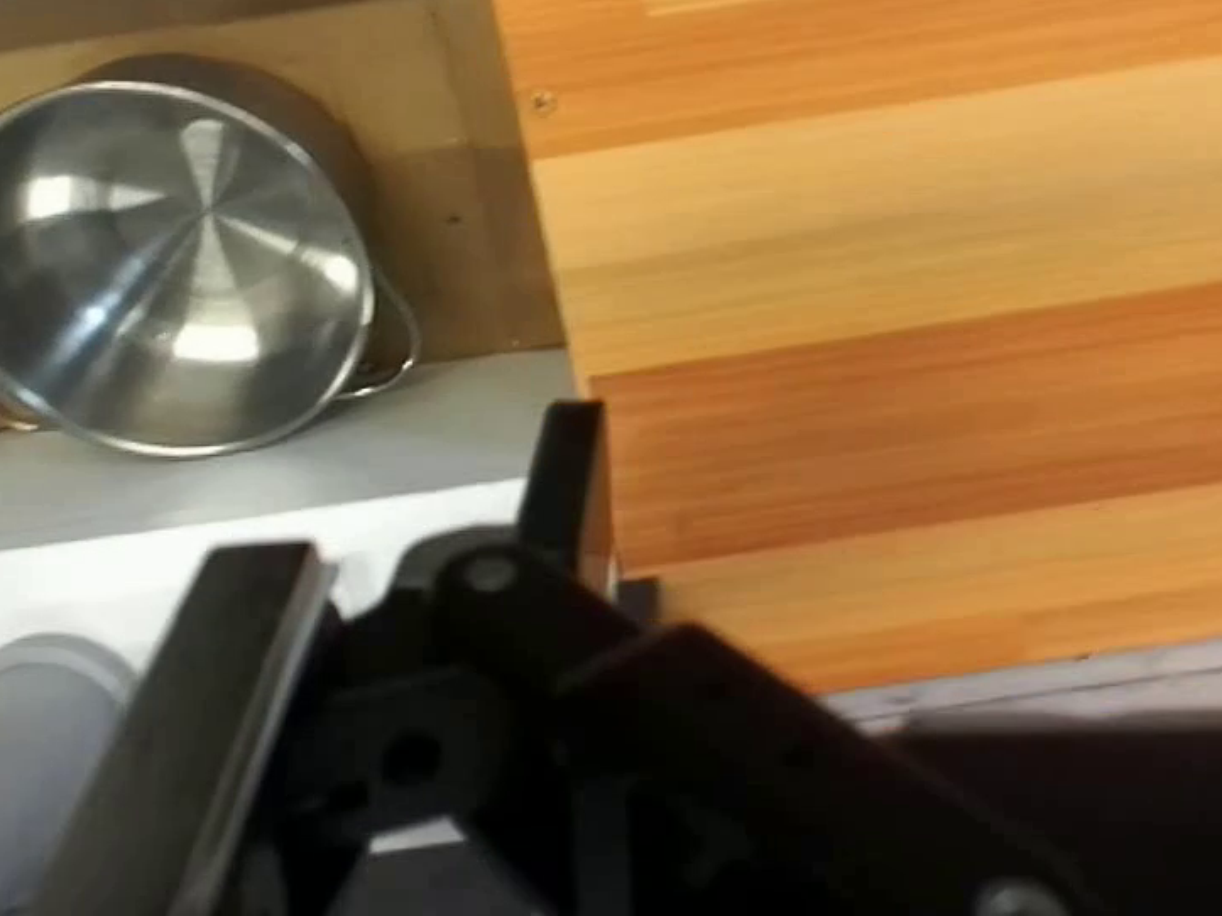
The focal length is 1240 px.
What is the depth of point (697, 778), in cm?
8.2
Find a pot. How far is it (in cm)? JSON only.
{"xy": [164, 288], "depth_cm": 39.9}
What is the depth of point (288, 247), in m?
0.39
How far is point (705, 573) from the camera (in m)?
0.35
